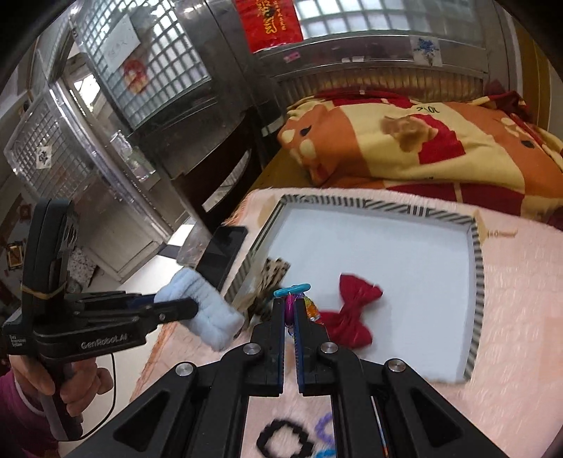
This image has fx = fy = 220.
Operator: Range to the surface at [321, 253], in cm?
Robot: 32.1 cm
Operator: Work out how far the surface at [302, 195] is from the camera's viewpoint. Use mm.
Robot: 363 mm
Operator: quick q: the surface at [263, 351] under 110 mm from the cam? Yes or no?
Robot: yes
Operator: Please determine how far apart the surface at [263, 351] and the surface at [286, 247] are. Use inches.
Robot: 10.9 in
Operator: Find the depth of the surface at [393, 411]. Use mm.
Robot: 47 mm
